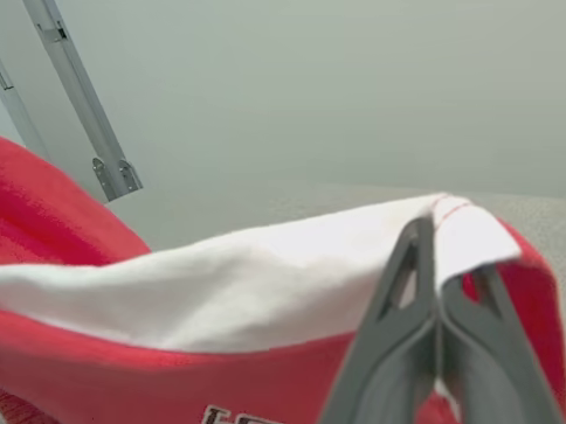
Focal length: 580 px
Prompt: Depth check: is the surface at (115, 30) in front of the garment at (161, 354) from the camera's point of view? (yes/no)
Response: No.

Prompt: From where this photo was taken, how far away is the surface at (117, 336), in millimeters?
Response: Approximately 163 millimeters.

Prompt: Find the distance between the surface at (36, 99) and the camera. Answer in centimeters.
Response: Approximately 113.0 centimeters.

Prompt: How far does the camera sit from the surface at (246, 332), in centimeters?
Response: Approximately 13.8 centimeters.

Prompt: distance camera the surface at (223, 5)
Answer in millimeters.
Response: Approximately 877 millimeters.

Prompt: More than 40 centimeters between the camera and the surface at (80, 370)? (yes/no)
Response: No.

